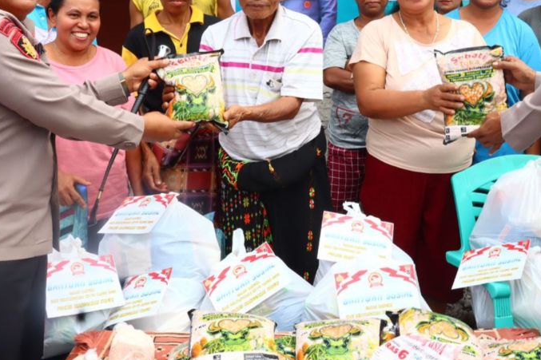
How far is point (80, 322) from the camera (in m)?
2.134
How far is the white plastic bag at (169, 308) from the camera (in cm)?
226.2
